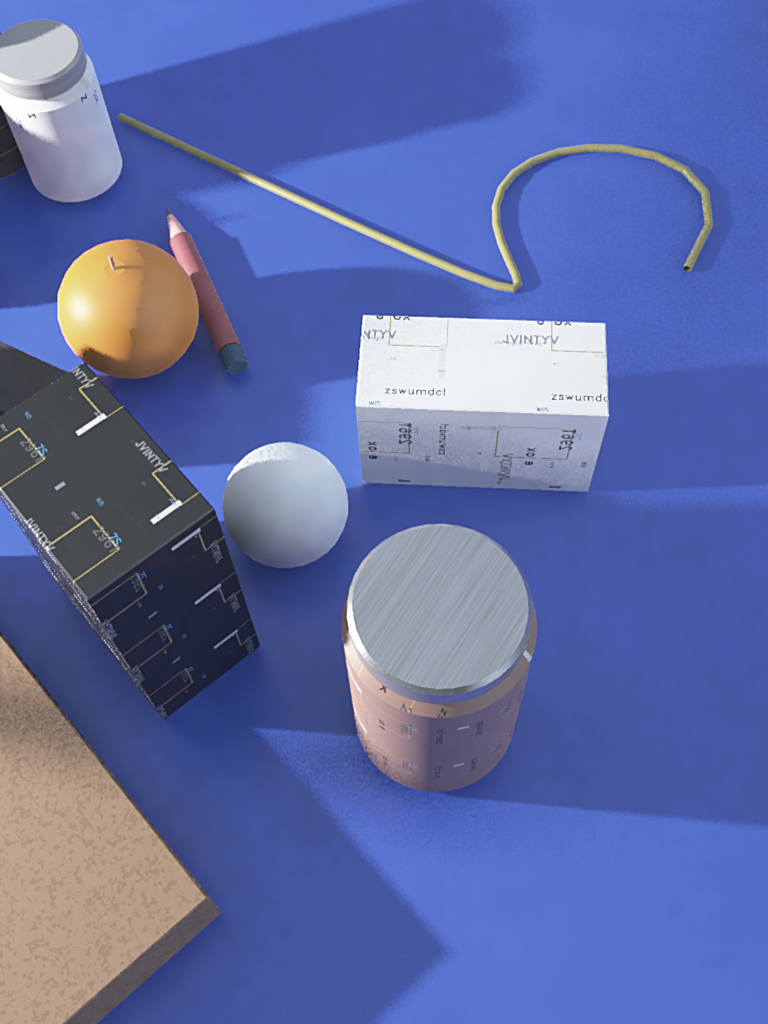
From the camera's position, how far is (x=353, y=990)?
0.529 meters

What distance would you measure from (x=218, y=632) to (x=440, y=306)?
26.6cm

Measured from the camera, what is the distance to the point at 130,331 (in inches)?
24.99

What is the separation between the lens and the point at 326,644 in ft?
1.998

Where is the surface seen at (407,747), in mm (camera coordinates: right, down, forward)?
(10, 104, 506)

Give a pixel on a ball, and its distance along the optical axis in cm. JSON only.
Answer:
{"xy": [285, 505], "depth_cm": 57.7}

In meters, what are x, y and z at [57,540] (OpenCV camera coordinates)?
(-0.133, 0.012, 0.465)

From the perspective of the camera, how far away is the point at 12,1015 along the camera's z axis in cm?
48.9

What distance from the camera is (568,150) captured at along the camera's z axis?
0.763m

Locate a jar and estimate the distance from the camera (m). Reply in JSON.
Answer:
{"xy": [438, 654], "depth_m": 0.451}

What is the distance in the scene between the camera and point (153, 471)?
0.479 m

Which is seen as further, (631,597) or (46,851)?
(631,597)

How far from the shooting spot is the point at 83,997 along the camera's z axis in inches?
19.36

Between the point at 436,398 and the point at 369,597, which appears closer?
the point at 369,597

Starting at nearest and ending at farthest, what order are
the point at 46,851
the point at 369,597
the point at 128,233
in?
the point at 369,597
the point at 46,851
the point at 128,233

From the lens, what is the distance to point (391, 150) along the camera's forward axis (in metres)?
0.773

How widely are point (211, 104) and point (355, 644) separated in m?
0.491

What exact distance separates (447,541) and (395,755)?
0.114 m

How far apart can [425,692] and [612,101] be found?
0.512 meters
